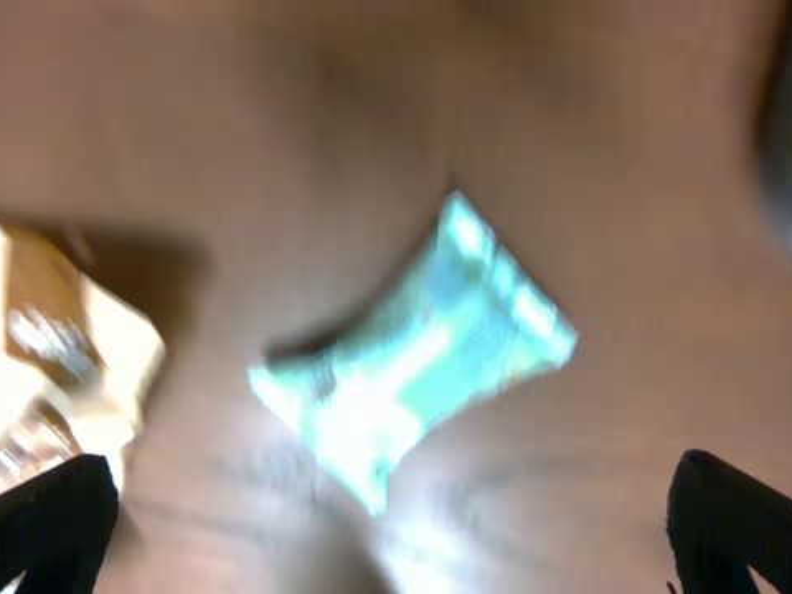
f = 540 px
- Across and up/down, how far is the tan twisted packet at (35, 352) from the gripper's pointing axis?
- Left: 162 millimeters, then down: 67 millimeters.
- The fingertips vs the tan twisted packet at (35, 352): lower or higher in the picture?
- Lower.
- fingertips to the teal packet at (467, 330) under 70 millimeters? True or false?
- False.
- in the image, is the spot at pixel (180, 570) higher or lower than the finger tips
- Lower.
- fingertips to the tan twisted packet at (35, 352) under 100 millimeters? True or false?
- False.
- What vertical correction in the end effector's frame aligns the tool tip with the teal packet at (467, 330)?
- Down: 44 millimeters.
